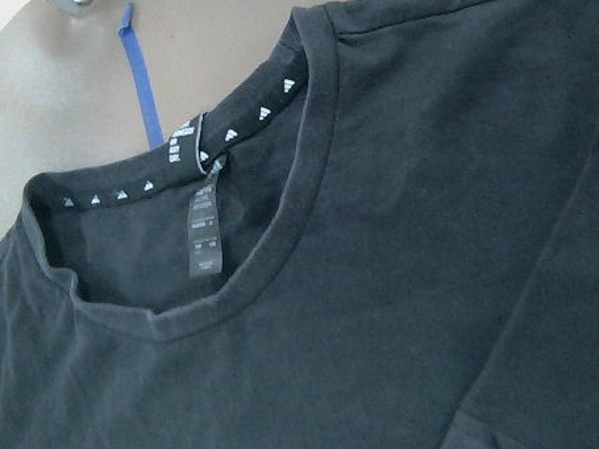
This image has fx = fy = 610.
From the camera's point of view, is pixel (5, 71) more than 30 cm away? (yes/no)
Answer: yes
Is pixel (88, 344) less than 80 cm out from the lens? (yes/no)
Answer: yes
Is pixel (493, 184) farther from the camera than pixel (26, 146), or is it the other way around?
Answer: pixel (26, 146)
